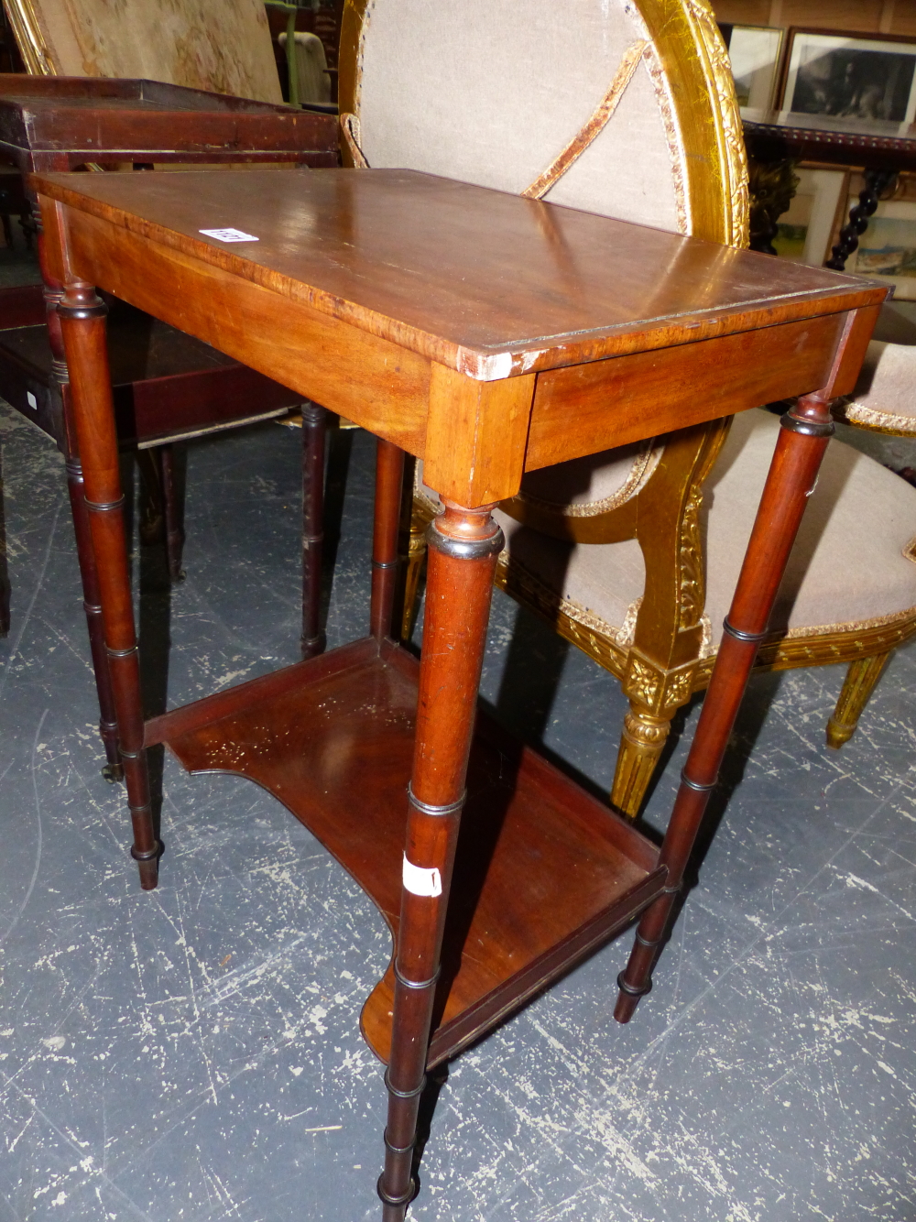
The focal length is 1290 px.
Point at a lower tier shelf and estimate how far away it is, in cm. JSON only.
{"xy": [359, 818], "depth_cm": 132.2}
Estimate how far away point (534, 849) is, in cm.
130.4
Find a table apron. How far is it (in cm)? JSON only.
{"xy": [259, 329], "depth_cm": 92.7}
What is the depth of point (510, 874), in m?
1.27
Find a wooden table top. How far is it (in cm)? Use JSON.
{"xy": [460, 262], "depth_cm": 95.0}
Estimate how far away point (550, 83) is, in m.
1.17
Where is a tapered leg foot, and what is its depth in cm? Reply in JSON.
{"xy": [434, 797], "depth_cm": 91.7}
